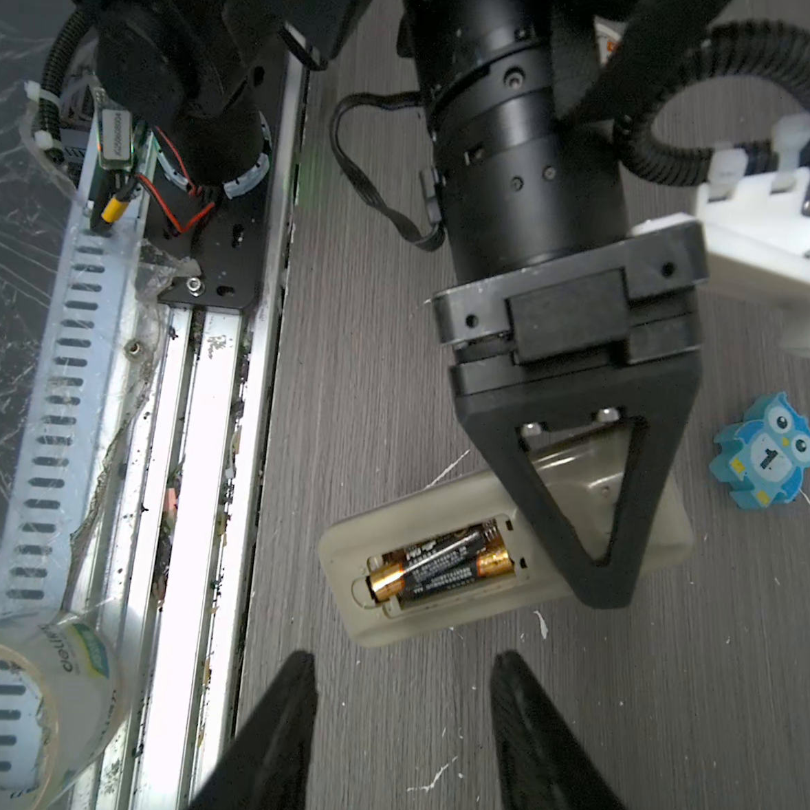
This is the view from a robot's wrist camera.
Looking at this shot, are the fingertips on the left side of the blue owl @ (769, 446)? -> Yes
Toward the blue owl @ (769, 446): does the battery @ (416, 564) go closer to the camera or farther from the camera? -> Farther
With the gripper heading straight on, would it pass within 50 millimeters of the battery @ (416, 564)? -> Yes
